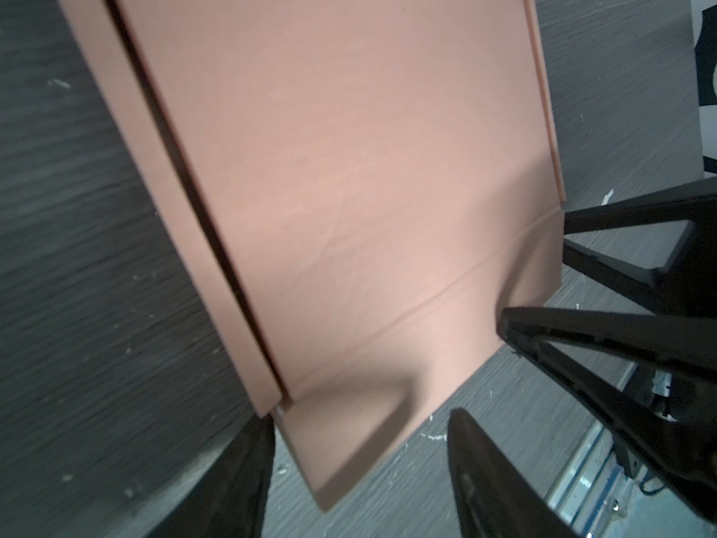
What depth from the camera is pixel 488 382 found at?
18.5cm

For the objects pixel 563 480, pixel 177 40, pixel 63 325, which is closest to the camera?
pixel 177 40

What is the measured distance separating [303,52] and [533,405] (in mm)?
239

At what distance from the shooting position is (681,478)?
0.10 metres

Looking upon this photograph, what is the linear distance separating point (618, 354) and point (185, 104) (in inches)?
5.37

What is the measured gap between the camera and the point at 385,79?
86 millimetres

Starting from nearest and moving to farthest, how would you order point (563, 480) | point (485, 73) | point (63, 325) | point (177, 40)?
point (177, 40), point (63, 325), point (485, 73), point (563, 480)

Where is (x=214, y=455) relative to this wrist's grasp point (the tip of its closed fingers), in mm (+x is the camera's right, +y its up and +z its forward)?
(-51, -15, 14)

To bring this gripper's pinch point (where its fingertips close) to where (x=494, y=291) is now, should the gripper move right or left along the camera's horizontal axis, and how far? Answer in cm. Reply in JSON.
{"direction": "right", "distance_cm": 5.6}

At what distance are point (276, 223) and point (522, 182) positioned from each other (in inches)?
4.12

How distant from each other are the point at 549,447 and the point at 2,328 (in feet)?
0.97

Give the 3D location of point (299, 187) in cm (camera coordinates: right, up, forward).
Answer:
(-1.5, 2.0, 7.6)

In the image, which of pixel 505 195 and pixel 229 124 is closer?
pixel 229 124

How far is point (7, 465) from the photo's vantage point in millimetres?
83

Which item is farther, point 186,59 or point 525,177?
point 525,177

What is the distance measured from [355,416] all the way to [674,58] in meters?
0.48

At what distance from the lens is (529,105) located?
122 millimetres

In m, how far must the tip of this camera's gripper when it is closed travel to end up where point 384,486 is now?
0.07

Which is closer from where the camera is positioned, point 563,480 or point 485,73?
point 485,73

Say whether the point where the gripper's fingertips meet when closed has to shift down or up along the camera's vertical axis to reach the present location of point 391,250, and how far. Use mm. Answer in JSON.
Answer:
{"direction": "up", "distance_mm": 52}

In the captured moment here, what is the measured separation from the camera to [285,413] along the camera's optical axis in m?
0.08

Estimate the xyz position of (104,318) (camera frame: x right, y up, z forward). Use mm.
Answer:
(-76, -14, 91)

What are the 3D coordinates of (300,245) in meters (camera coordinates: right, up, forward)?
(-0.015, 0.006, 0.077)

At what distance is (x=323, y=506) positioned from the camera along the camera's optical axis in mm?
92

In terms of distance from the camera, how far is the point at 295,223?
7.6 cm

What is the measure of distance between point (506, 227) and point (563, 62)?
0.17 m

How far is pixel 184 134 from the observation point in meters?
0.06
